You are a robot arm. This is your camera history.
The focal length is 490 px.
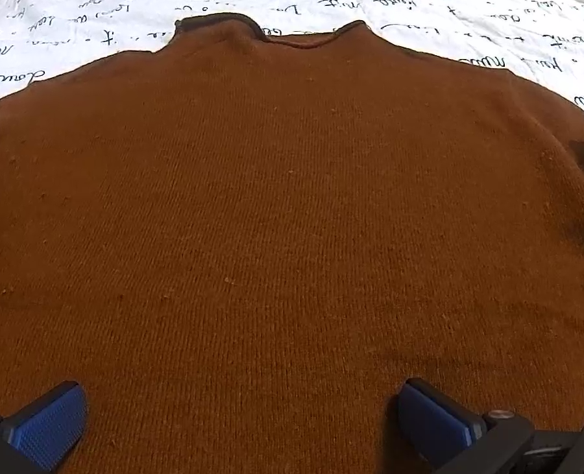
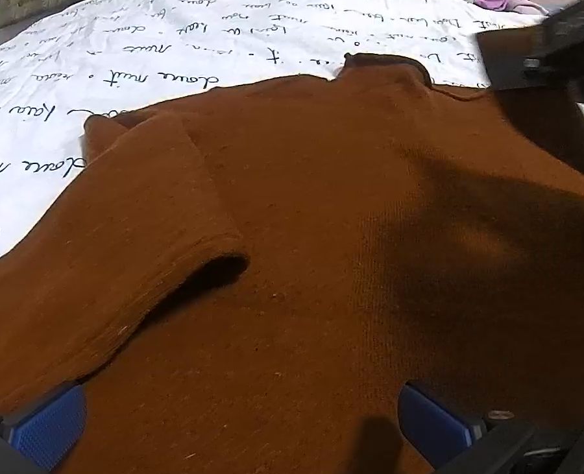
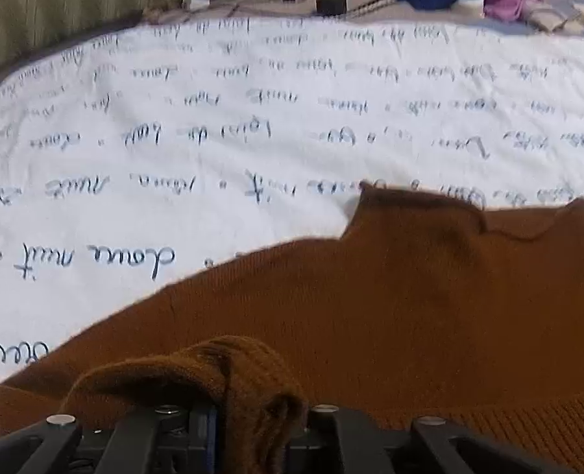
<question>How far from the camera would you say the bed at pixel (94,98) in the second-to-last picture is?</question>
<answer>33.6 cm</answer>
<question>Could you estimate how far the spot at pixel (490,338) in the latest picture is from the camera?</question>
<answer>21.0 cm</answer>
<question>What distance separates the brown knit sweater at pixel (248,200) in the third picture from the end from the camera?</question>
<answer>21.1 cm</answer>
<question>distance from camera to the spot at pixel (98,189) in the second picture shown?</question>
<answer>20.8 cm</answer>
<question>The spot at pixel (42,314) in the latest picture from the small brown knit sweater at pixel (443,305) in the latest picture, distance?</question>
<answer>19.9 cm</answer>
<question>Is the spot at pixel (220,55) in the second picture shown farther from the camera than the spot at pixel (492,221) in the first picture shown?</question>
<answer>yes</answer>
